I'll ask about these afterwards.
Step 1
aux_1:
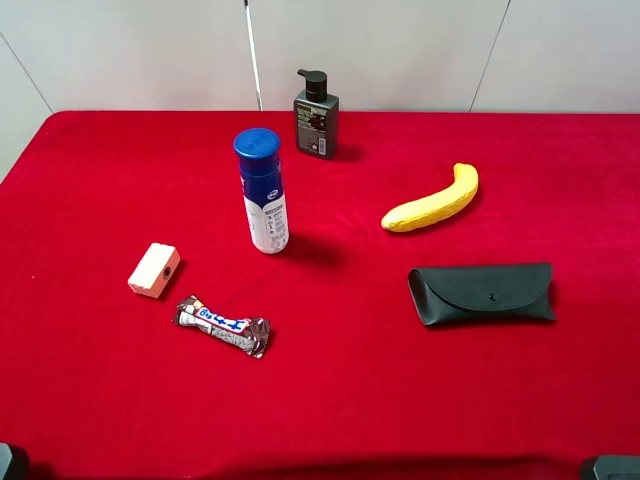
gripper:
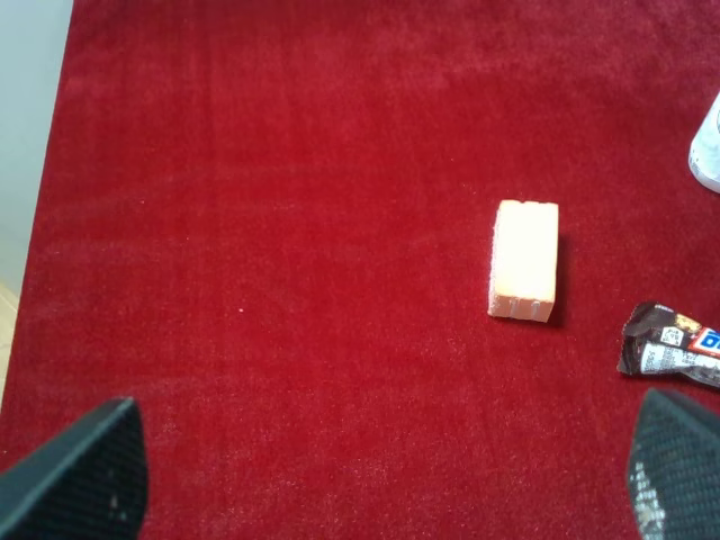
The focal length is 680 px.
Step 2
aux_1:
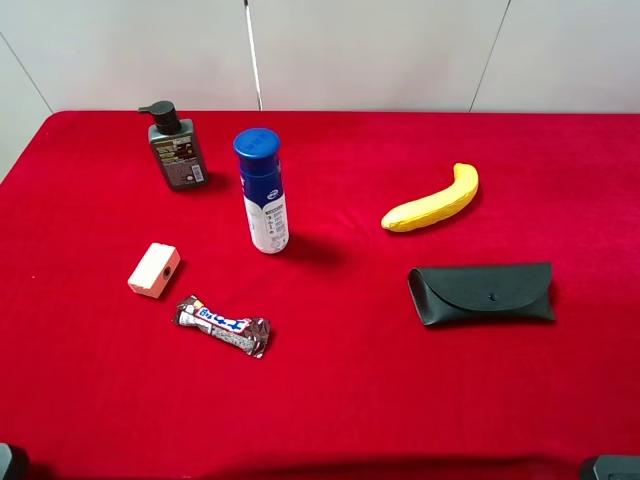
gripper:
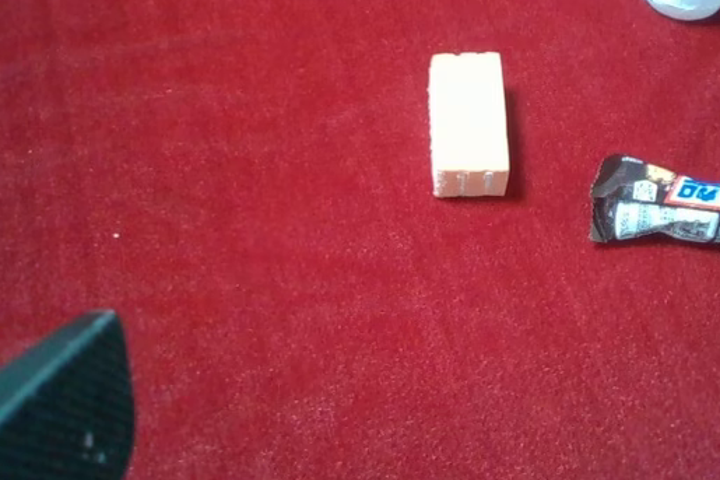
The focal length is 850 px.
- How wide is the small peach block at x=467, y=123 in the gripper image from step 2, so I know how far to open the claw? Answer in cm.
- ~3.5 centimetres
